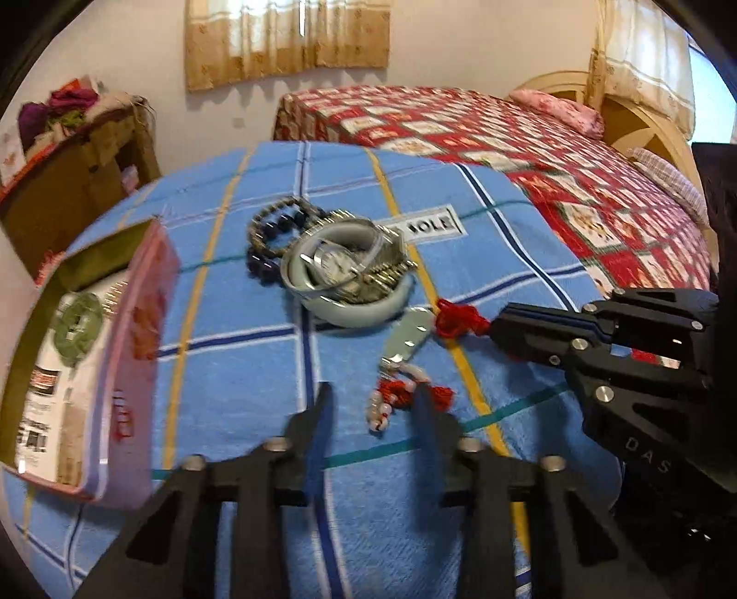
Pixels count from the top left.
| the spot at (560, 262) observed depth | 17.5 cm |
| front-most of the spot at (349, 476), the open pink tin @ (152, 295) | the spot at (349, 476) |
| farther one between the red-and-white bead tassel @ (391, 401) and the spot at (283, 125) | the spot at (283, 125) |
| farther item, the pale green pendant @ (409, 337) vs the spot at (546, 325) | the pale green pendant @ (409, 337) |
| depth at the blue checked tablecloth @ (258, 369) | 14.0 cm |
